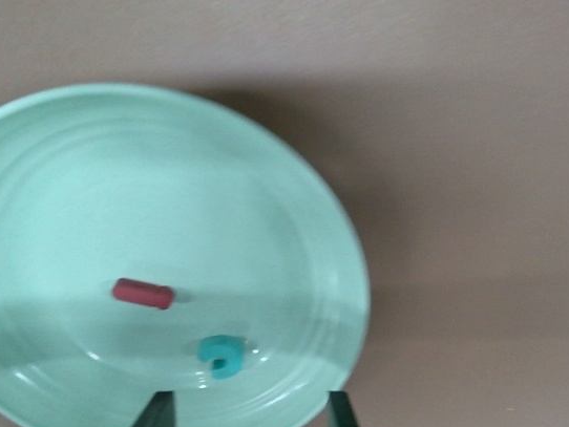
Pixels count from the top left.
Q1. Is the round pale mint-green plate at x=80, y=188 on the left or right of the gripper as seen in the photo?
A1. left

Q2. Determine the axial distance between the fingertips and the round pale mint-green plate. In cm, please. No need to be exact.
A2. 2

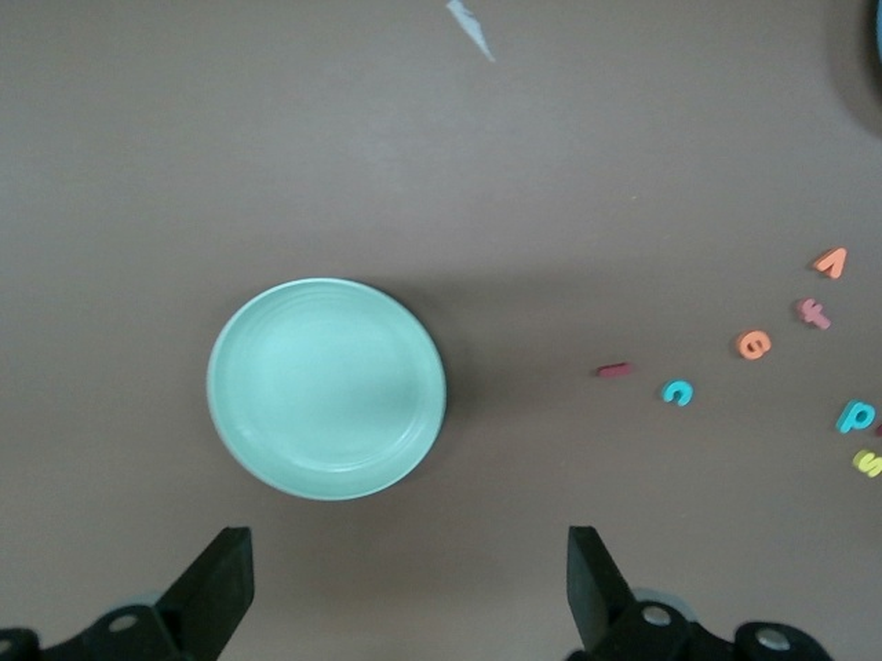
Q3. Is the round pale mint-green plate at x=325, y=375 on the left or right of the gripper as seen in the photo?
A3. left

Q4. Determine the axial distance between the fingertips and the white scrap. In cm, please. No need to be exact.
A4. 27

